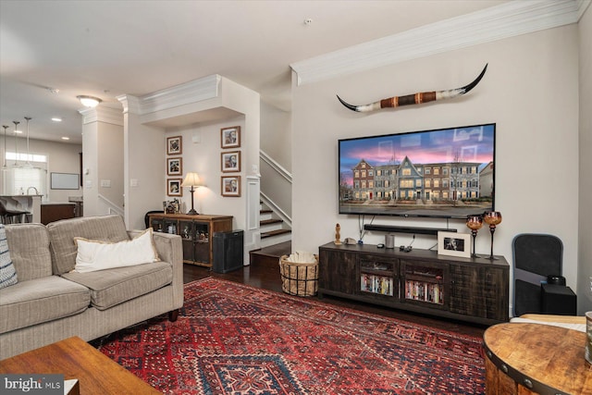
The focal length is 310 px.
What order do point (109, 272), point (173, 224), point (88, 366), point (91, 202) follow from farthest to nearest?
point (91, 202) > point (173, 224) > point (109, 272) > point (88, 366)

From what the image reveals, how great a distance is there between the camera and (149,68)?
3.82m

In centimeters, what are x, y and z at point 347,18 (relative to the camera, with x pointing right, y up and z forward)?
(46, 161, 275)

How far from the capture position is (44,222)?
744 cm

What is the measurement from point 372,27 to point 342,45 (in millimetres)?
427

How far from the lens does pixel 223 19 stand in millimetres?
2758

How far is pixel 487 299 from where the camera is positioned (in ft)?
7.79

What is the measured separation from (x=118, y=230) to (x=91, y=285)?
79 centimetres

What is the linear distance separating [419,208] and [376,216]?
1.49ft

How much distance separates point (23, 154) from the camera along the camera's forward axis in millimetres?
8047

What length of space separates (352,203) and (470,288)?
132 centimetres

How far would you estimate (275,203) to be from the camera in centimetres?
590

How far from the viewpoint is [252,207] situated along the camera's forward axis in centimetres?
467

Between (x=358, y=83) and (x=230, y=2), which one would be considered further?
(x=358, y=83)

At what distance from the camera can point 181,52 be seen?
11.0 feet

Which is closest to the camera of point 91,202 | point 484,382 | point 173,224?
point 484,382

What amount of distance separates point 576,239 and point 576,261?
175 millimetres

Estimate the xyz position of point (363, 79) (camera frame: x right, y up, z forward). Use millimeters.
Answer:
(740, 1288, 3326)

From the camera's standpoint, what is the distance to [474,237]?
265 centimetres

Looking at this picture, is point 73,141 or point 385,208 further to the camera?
point 73,141

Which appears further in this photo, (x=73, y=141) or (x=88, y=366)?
(x=73, y=141)

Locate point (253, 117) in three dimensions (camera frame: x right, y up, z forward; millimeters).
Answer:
(-641, 1225, 4652)

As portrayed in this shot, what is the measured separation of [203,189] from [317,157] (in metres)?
2.34
